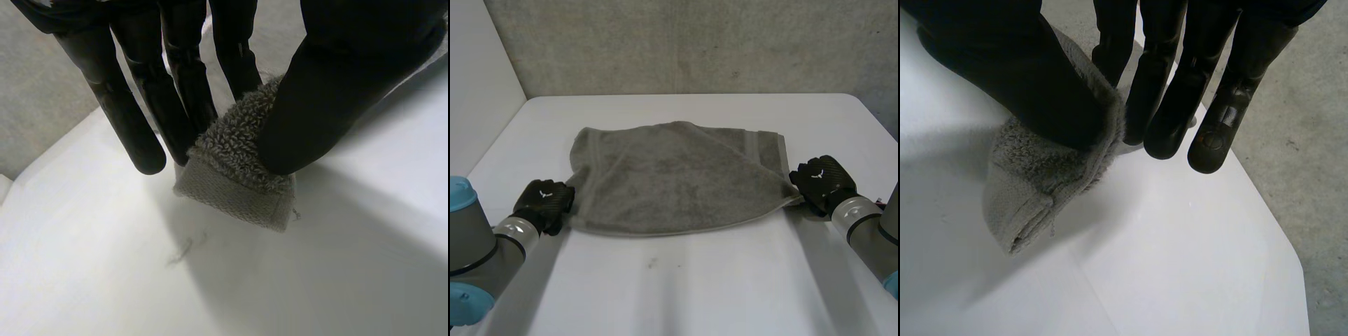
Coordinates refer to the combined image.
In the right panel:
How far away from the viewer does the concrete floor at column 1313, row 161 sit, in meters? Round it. Roughly 0.55 meters
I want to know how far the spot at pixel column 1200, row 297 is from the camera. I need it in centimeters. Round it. Roughly 24 centimeters
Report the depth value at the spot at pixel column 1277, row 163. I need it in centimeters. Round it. Roughly 59 centimeters
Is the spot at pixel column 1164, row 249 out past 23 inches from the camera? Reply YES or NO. NO
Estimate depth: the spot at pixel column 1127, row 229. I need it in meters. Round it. Roughly 0.21 meters
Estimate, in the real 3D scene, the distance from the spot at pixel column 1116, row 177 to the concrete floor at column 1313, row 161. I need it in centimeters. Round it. Roughly 51 centimeters
